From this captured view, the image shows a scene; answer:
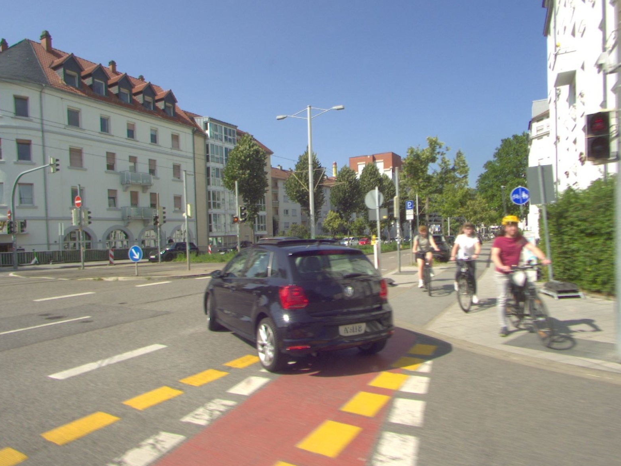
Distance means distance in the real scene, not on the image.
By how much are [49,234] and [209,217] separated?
18.6 m

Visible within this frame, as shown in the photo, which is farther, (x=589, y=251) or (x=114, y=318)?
(x=589, y=251)

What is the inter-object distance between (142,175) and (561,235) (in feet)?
127

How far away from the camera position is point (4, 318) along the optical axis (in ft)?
24.4

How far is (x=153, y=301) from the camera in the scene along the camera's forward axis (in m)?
9.49

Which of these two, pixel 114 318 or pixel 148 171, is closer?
pixel 114 318

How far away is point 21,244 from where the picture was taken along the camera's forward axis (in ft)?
104

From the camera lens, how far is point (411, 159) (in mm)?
19852

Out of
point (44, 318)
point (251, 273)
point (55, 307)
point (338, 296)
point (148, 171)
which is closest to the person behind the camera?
point (338, 296)

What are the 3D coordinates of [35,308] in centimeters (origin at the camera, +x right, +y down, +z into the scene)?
(-611, 160, 863)

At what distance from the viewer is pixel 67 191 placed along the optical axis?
34081 millimetres

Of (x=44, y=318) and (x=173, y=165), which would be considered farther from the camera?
(x=173, y=165)

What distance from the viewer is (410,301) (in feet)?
31.4

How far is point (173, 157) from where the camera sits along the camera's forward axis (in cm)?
4414

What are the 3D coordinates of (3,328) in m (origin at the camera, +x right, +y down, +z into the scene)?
(-5.29, 1.58, 6.69)

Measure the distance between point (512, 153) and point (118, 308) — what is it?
8214 cm

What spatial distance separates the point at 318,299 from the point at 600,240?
308 inches

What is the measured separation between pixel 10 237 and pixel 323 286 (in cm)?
3633

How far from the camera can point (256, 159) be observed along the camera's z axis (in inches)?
1309

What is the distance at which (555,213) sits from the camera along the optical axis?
33.5 feet

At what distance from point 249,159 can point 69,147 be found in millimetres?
16408

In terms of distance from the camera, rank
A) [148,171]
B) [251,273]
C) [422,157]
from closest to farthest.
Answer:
[251,273]
[422,157]
[148,171]

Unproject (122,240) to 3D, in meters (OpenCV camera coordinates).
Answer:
(-18.72, 0.73, 38.92)
